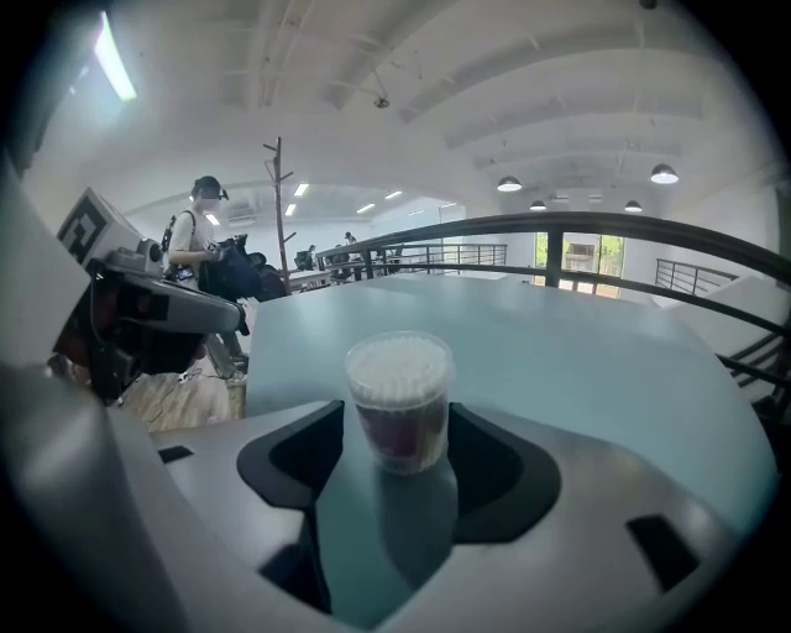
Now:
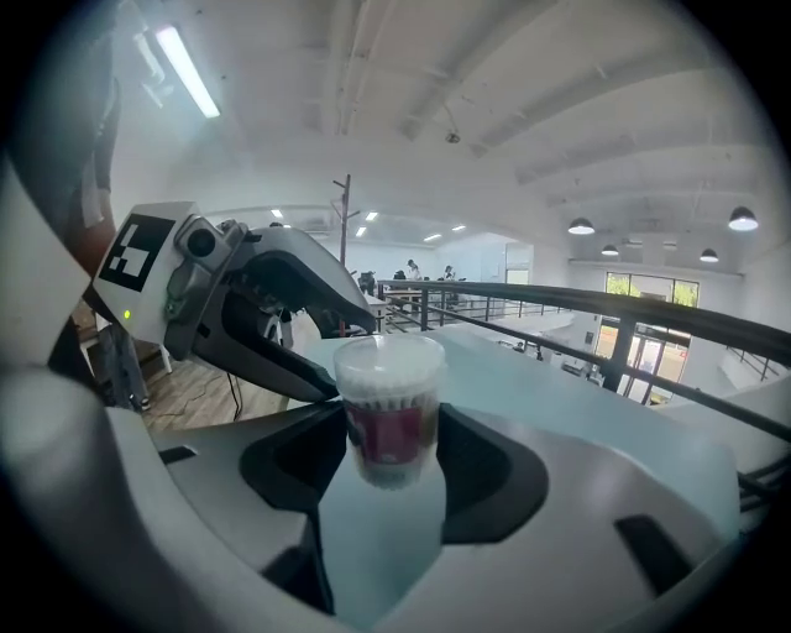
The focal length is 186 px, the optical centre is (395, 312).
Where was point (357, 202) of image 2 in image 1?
[285, 174]
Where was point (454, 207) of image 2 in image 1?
[385, 173]
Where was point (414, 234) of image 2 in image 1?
[347, 207]
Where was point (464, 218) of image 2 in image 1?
[395, 182]
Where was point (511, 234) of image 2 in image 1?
[443, 197]
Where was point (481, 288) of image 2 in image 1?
[421, 233]
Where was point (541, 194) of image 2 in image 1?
[471, 158]
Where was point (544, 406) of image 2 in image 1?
[497, 299]
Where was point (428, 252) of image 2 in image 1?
[363, 224]
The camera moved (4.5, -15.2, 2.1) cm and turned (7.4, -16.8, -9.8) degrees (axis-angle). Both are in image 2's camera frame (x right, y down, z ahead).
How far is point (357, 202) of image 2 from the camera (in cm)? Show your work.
Match in image 1: (285, 174)
Lens distortion: too large to triangulate
Depth by eye ≈ 288.6 cm
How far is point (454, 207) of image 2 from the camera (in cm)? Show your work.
Match in image 1: (385, 173)
Lens distortion: too large to triangulate
Depth by eye ≈ 344.1 cm
